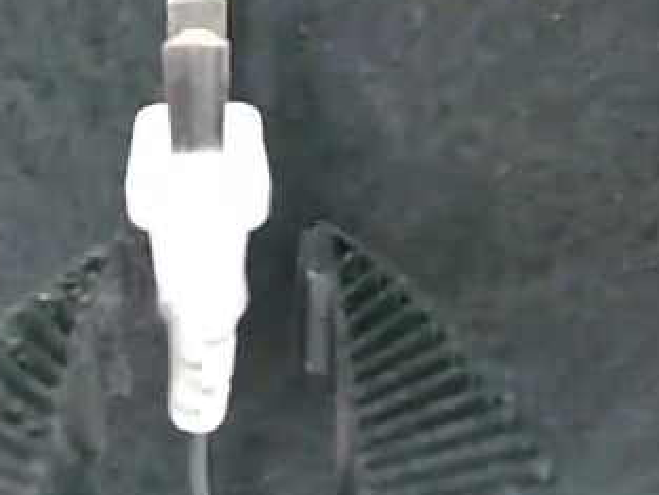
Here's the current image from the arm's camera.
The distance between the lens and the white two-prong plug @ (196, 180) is 4.0 inches.
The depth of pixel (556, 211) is 4.9 inches.
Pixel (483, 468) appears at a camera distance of 3.6 inches.
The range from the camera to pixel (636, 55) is 4.5 inches.
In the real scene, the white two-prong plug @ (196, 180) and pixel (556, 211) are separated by 1.9 inches, point to point.
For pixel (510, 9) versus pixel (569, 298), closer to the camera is pixel (510, 9).
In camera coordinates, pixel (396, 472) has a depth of 3.5 inches.
